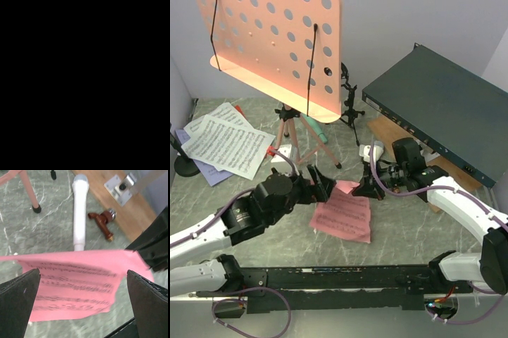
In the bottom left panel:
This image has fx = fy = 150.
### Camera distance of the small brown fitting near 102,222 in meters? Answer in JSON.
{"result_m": 0.452}

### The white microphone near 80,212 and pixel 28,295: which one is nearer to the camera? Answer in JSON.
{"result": "pixel 28,295"}

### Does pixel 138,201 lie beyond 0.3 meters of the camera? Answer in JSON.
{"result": true}

